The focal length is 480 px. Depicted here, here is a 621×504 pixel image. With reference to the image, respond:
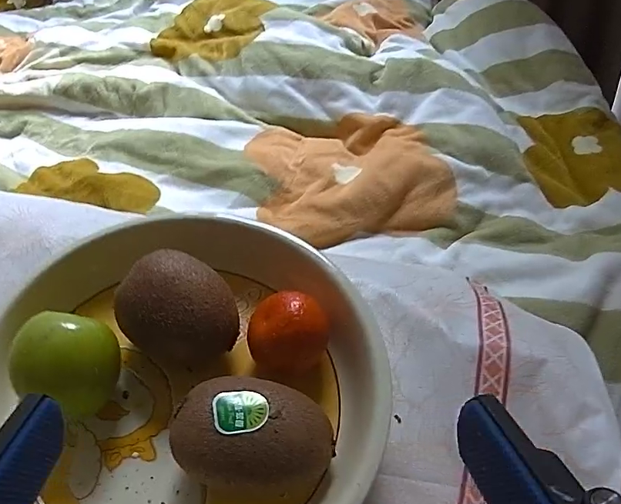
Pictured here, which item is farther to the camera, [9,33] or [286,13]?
[9,33]

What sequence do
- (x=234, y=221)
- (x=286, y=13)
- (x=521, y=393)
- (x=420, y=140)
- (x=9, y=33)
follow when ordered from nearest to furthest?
(x=521, y=393)
(x=234, y=221)
(x=420, y=140)
(x=286, y=13)
(x=9, y=33)

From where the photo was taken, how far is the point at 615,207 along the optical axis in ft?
1.64

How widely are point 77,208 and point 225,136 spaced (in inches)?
12.94

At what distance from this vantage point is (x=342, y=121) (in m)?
0.66

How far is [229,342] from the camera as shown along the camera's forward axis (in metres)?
0.21

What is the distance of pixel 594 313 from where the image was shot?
0.41 m

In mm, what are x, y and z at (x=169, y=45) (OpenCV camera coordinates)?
(-261, -401, 819)

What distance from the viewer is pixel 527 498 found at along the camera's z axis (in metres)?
0.08

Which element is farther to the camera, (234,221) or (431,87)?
(431,87)

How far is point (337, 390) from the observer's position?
0.691 feet

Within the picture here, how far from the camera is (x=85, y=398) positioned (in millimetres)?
176

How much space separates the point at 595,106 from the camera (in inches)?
26.13

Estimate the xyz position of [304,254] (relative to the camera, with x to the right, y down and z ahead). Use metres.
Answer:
(-0.003, 0.001, 0.231)

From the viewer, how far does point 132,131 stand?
654mm

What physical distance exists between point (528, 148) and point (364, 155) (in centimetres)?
24.3

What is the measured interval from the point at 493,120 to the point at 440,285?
439mm

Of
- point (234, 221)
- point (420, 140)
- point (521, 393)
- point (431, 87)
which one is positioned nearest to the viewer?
point (521, 393)

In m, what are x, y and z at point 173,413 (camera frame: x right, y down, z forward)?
(-0.062, 0.075, 0.205)

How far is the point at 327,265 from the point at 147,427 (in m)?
0.11

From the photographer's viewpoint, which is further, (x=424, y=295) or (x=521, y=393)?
(x=424, y=295)

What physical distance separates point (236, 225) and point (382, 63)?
56.8 cm

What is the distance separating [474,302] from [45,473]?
0.23 m
